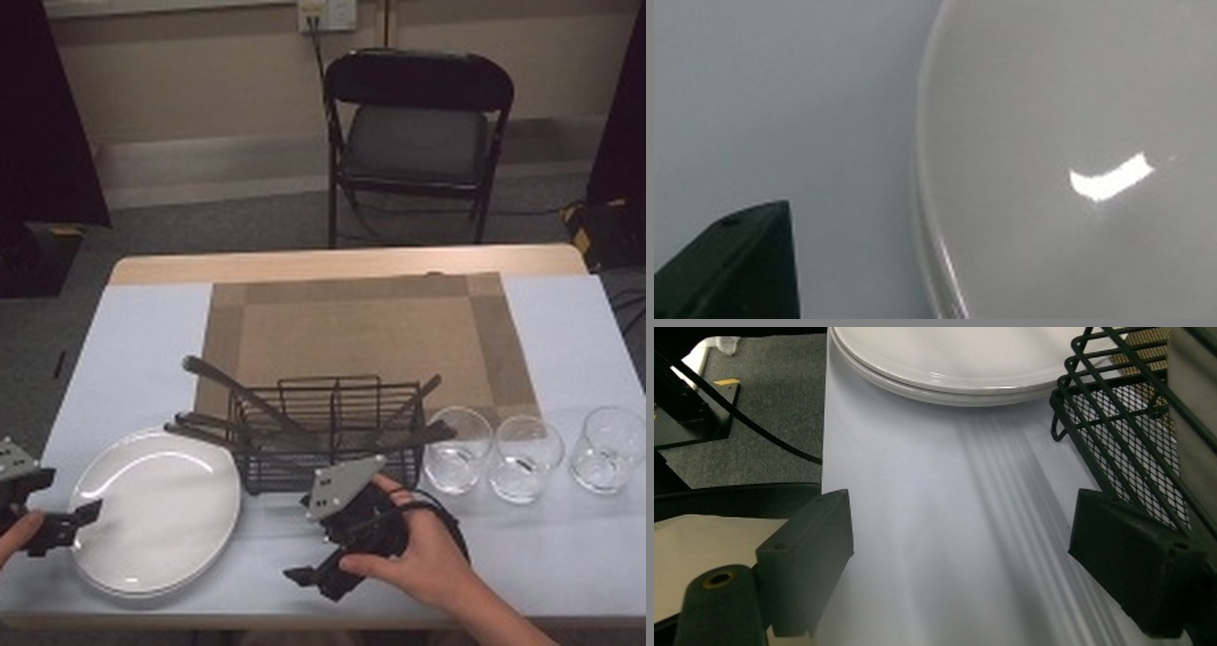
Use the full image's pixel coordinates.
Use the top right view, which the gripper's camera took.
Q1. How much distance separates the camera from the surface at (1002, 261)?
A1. 13.2 centimetres

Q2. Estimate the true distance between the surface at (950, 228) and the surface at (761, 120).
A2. 6.6 centimetres

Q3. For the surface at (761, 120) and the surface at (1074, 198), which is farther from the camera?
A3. the surface at (761, 120)

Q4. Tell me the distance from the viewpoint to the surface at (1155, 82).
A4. 16.2 centimetres

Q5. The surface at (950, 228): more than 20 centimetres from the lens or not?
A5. no

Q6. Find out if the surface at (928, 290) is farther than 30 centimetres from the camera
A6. no

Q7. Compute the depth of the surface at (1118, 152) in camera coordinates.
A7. 15.0 centimetres

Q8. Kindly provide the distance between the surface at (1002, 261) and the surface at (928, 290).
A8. 1.9 centimetres

